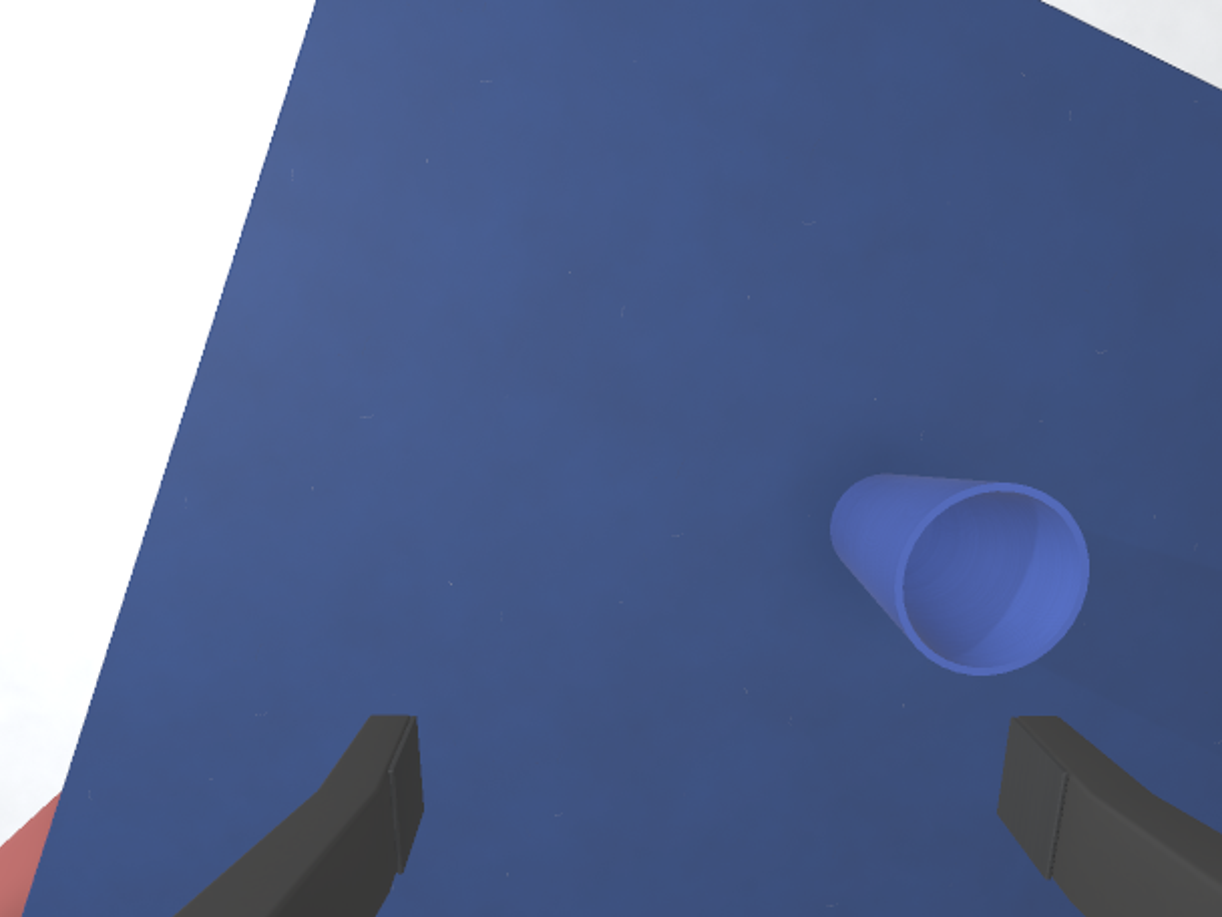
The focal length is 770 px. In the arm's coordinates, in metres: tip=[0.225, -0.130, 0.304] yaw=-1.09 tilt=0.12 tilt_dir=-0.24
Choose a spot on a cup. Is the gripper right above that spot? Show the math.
Cup: at (965, 566)
Where the gripper would land: (601, 506)
Offset right in the image ≈ 0.158 m
Offset up in the image ≈ -0.023 m
Image right, in the arm's axes = (cos(yaw), sin(yaw)) = (cos(-1.09), sin(-1.09)) = (0.462, -0.887)
Image up, in the arm's axes = (-sin(yaw), cos(yaw)) = (0.887, 0.462)
Move = offset right · image right + offset up · image up = 0.158 · (0.462, -0.887) + (-0.023) · (0.887, 0.462) = (0.053, -0.151) m
New position = tip + move = (0.225, -0.130) + (0.053, -0.151) = (0.278, -0.281) m
Distance to move = √(0.053² + (-0.151)²) = 0.160 m
Lined up (within 0.02 m)? 0.160 ≥ 0.02, so no
